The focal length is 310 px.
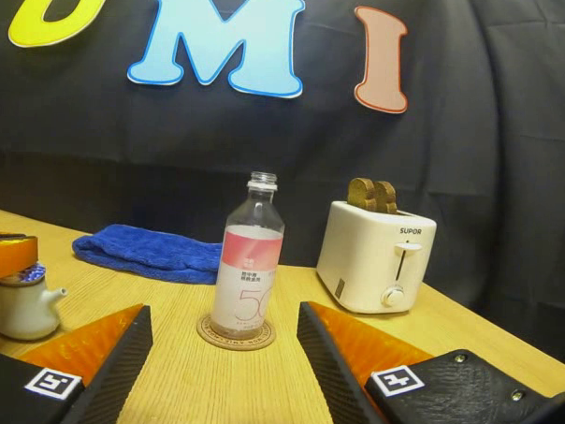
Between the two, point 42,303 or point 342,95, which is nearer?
point 42,303

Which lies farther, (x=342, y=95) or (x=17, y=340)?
(x=342, y=95)

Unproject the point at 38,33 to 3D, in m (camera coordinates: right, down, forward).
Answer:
(-0.508, -0.435, 0.364)

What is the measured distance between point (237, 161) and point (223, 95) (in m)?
0.14

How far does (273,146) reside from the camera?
0.52 m

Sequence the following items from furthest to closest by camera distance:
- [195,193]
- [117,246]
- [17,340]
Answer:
[195,193] → [117,246] → [17,340]

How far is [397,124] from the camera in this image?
0.58 m

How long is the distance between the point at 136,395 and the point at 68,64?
62.9 cm

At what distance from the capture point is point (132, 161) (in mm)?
471

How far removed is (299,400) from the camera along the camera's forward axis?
7.78 inches

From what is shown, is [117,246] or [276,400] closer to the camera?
[276,400]

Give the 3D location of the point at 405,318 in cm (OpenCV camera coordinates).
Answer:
(17.9, 17.1, 37.2)

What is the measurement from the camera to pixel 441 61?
58.2 cm

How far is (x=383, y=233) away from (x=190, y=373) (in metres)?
0.27

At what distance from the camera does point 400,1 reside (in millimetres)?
552

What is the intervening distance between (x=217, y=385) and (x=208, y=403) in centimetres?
2.6

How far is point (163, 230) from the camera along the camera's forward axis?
0.52 meters

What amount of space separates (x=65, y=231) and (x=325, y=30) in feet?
2.35

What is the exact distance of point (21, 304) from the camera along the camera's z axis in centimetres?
15.4

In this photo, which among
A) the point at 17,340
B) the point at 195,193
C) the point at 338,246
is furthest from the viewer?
the point at 195,193

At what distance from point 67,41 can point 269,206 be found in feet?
1.90

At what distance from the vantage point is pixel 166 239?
0.47m

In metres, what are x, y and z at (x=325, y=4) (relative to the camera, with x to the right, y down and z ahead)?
(0.129, -0.518, 0.516)
